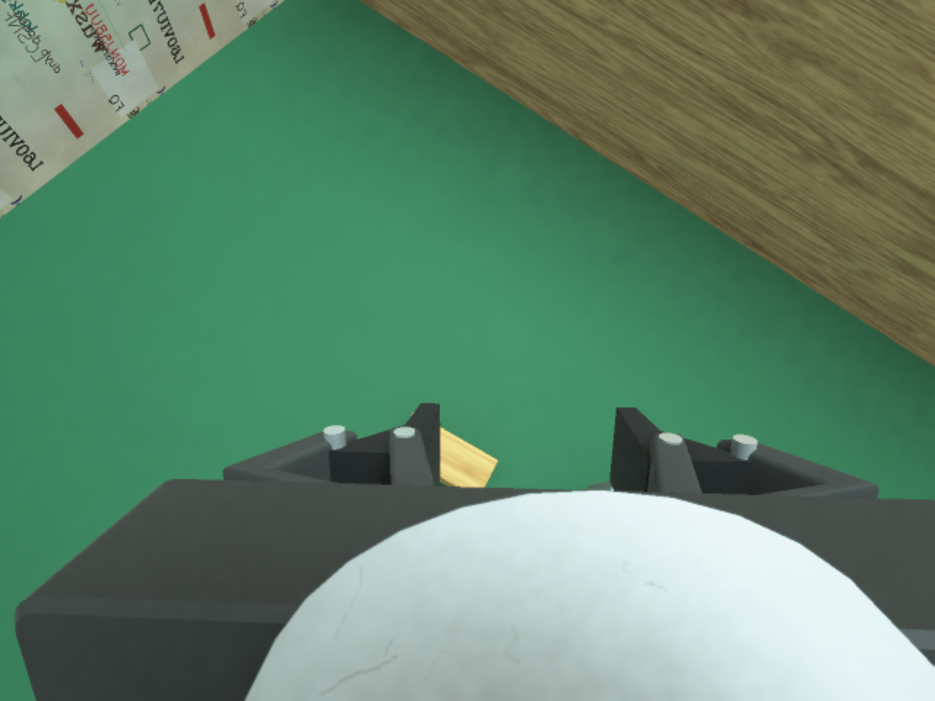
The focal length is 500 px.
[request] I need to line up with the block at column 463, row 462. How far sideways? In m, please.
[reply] Looks like 0.027 meters left.
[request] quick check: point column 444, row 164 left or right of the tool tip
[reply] Left, I think.
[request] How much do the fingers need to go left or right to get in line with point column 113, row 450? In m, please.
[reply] I'd say 0.262 meters left.
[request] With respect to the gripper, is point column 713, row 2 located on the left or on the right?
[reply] Confirmed: right.
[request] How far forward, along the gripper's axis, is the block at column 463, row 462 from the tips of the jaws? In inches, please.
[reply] 7.7 inches or so.
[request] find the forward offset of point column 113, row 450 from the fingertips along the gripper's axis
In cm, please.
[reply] It's 17.3 centimeters.
